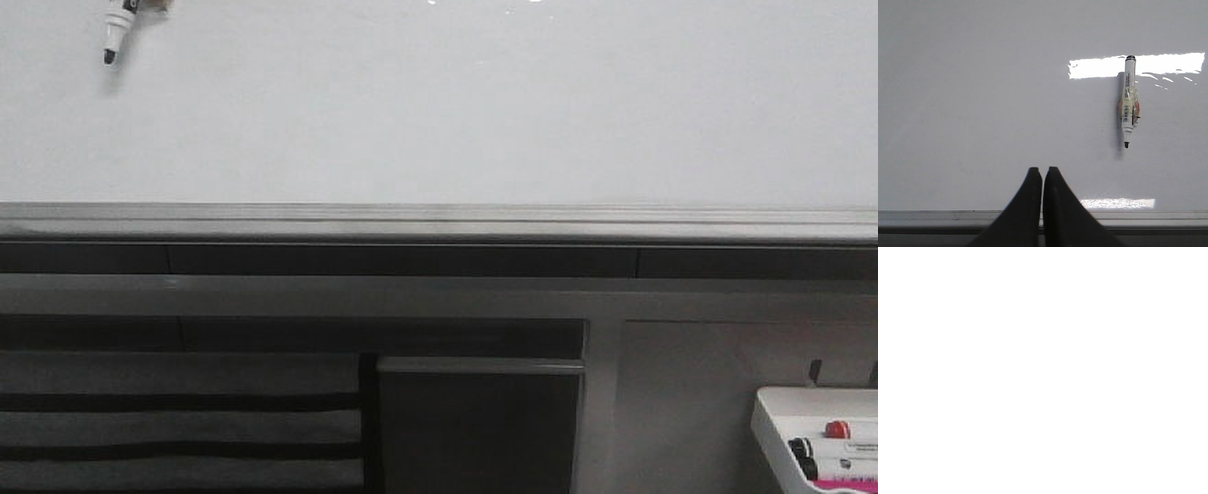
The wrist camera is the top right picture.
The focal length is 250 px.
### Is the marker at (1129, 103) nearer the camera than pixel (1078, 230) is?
nope

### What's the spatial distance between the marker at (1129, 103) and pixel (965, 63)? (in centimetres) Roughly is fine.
25 centimetres

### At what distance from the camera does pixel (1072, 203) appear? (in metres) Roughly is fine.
0.08 metres

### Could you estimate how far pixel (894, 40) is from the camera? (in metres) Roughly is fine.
0.41 metres

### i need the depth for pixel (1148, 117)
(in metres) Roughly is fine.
0.36 metres

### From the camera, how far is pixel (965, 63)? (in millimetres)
395 millimetres

